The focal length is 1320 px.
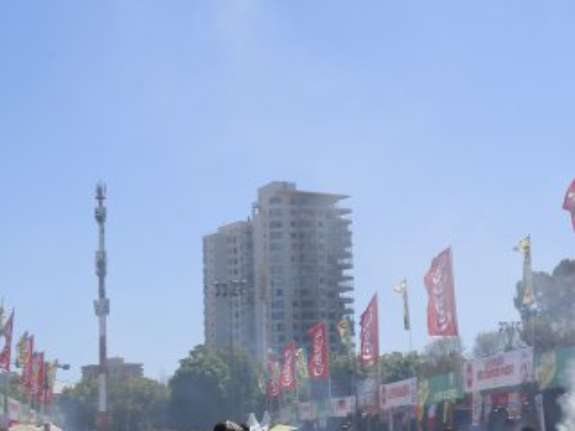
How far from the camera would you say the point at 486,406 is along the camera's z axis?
41.3 metres

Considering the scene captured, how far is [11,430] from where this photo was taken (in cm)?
5274

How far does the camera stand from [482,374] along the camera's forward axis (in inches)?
1604

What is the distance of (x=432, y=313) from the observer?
42223mm

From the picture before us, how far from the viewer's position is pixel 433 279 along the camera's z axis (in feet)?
138

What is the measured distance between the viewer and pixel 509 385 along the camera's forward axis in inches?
1493

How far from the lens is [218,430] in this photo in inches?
368

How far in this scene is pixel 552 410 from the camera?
3679cm

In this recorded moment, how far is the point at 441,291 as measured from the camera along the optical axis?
137 ft
